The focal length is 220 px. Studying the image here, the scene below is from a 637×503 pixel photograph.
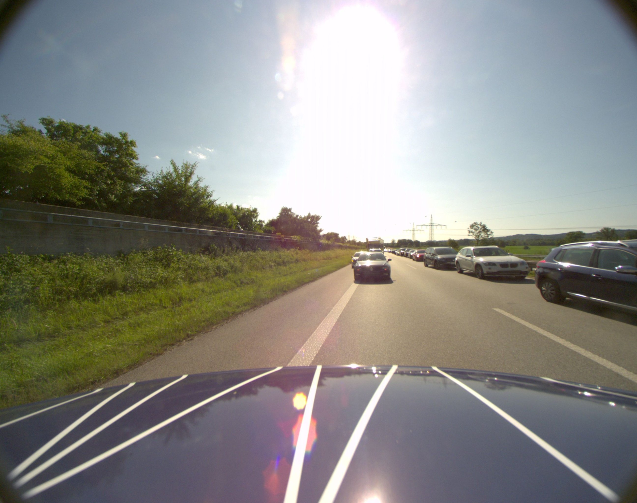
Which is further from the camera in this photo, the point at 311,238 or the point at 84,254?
the point at 311,238

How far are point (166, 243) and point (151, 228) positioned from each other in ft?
3.62

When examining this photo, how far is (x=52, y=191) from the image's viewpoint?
5.87 metres

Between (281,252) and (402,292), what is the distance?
1263 cm

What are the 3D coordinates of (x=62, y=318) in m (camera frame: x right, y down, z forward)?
(-5.68, 1.43, 4.94)

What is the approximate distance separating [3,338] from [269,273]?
1030 cm

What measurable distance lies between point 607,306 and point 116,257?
13018 millimetres

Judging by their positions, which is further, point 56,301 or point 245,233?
point 245,233

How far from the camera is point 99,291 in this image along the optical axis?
6.06m

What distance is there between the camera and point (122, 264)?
7254 millimetres

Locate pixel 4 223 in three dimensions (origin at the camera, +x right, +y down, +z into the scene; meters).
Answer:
(-7.53, -0.73, 5.35)

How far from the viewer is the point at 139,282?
22.5 ft

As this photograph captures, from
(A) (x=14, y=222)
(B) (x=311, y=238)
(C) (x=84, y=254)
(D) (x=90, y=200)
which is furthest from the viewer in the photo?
(B) (x=311, y=238)

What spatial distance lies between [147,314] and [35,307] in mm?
1986

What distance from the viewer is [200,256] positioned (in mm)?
11177

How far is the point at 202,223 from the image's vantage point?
502 inches

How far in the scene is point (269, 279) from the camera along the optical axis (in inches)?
506

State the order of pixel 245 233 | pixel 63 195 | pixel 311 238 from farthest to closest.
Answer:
pixel 311 238
pixel 245 233
pixel 63 195

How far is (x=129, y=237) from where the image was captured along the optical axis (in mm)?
8058

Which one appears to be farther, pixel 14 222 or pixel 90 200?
pixel 90 200

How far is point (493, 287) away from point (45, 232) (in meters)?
14.7

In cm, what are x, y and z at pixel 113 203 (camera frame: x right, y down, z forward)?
(-791, -195, 860)

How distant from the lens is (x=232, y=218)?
15.2 meters
